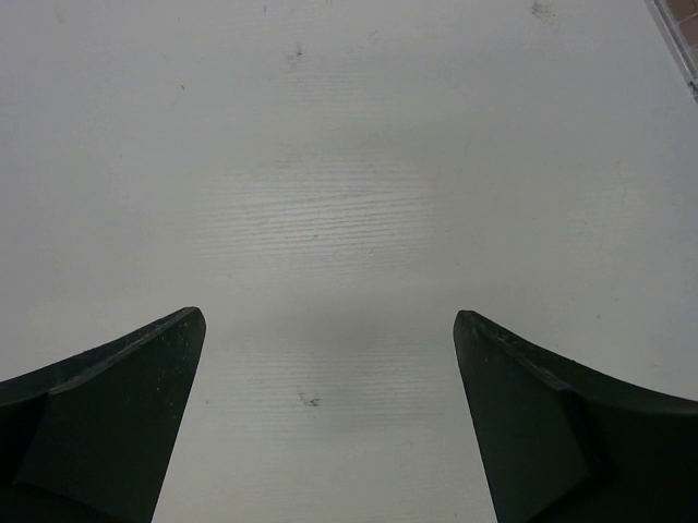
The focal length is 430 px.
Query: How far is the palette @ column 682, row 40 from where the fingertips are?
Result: approx. 14.7 inches
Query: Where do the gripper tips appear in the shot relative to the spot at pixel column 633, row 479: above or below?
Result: above
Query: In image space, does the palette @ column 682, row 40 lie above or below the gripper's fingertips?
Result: above
